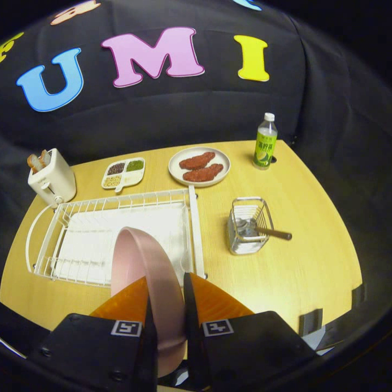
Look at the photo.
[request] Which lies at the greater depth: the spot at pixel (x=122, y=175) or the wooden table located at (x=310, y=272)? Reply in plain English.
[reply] The spot at pixel (x=122, y=175), it's more distant.
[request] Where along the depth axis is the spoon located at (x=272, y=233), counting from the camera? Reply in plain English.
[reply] The camera is 28.3 cm from the spoon located at (x=272, y=233).
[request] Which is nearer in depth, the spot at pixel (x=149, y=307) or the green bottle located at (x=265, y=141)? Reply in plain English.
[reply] The spot at pixel (x=149, y=307) is nearer.
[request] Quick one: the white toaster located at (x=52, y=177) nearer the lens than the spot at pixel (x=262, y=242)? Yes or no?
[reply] No
